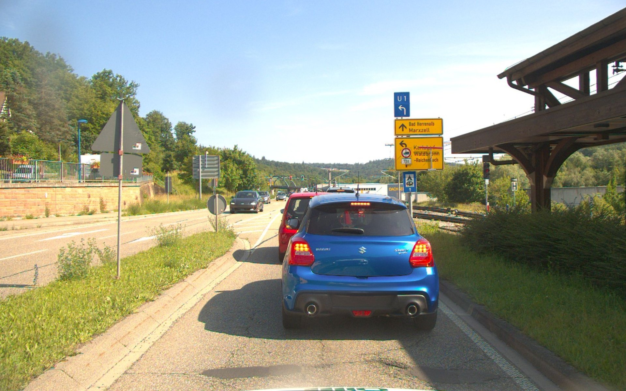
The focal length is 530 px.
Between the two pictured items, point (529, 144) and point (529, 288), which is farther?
point (529, 144)

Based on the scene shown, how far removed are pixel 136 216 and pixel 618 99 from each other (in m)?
24.5

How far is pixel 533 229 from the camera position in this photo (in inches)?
365

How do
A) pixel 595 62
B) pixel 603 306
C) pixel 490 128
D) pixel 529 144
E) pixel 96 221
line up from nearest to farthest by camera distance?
1. pixel 603 306
2. pixel 595 62
3. pixel 490 128
4. pixel 529 144
5. pixel 96 221

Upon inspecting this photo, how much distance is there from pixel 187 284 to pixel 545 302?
498 cm

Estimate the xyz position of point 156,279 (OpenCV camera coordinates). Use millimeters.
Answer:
(-2298, 1189, 7501)

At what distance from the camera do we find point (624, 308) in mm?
6230

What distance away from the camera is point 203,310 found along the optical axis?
6845mm

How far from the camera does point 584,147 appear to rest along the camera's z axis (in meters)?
13.5

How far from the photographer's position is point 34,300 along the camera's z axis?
6153mm

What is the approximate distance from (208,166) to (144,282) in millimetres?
54007

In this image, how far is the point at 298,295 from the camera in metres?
5.43

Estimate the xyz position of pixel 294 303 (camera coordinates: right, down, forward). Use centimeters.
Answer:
(-24, 109, 545)

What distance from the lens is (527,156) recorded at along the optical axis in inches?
549

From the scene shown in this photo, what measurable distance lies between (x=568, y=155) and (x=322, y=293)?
10303mm

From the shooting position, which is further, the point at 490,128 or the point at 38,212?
the point at 38,212

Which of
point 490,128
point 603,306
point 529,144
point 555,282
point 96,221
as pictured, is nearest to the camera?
point 603,306

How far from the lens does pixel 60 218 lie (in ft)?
81.7

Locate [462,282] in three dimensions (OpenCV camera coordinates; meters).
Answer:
(2.14, 1.28, 7.84)

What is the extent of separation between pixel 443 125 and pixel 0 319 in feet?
54.7

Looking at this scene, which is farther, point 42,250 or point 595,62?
point 42,250

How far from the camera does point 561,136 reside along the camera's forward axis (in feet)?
36.1

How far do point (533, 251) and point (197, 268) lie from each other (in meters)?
5.94
